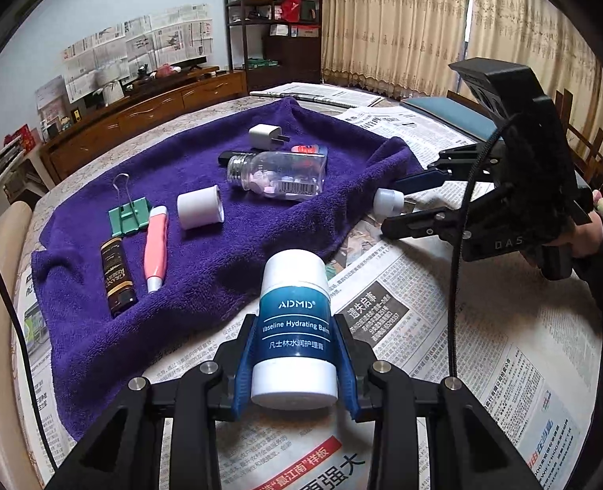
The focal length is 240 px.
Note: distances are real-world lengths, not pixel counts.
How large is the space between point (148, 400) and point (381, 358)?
4.54 inches

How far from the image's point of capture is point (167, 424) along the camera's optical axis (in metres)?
0.09

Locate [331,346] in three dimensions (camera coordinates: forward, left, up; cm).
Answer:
(9.5, -1.3, -4.2)

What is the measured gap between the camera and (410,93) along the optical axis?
6.168 ft

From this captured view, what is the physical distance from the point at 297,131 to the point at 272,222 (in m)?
0.21

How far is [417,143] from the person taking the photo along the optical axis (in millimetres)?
313

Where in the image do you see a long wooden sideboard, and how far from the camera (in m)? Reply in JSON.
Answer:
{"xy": [146, 115], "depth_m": 1.410}

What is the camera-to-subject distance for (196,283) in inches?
4.40

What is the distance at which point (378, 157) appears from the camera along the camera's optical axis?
0.23 m

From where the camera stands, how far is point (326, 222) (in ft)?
0.50

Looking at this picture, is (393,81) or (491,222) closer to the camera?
(491,222)

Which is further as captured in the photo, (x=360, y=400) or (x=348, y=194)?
(x=348, y=194)

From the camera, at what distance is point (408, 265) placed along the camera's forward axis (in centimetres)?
16.5

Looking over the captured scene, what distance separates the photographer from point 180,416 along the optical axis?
0.05 metres

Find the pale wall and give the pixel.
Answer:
(129, 5)

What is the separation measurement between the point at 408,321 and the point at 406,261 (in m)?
0.05

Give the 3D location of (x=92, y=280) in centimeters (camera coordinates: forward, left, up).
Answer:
(13.9, 16.5, -2.5)

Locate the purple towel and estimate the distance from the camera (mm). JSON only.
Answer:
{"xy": [202, 238], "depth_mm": 174}

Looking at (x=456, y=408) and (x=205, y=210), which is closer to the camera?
(x=456, y=408)

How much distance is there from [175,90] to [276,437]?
2.13 metres
